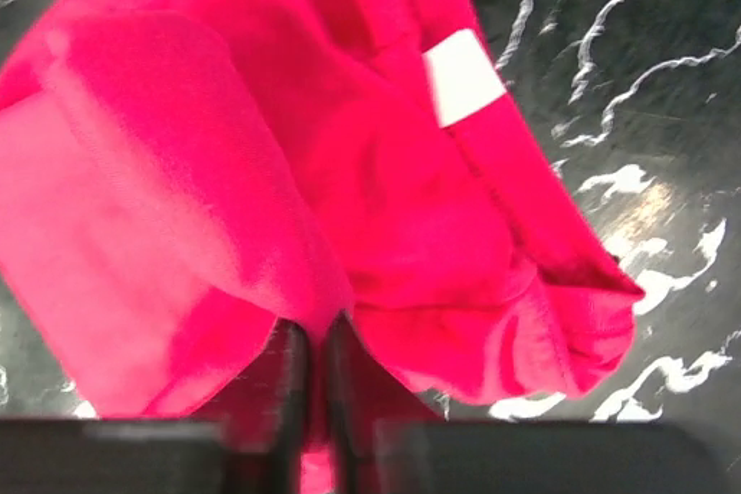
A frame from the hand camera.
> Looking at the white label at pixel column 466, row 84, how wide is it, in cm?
Roughly 2.3 centimetres.
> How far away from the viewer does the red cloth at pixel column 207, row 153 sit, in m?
Its depth is about 0.119 metres.
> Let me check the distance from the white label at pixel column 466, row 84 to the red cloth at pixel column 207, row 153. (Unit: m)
Roughly 0.114 metres.
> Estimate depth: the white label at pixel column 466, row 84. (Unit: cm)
It's about 19.7 centimetres away.
